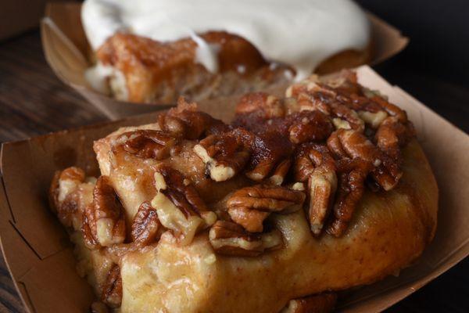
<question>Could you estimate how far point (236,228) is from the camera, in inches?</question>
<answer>Its depth is about 9.8 in.</answer>
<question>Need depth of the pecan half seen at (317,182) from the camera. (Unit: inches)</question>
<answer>Approximately 10.3 in.</answer>
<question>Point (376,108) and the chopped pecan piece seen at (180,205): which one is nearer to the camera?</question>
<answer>Pretty sure it's the chopped pecan piece seen at (180,205).</answer>
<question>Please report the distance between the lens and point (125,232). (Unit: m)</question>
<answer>It's roughly 0.261 m from the lens.</answer>
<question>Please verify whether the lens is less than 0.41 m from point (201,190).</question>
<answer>yes</answer>
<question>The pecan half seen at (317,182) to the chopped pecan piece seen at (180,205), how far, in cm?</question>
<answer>I'd say 4.6 cm.</answer>
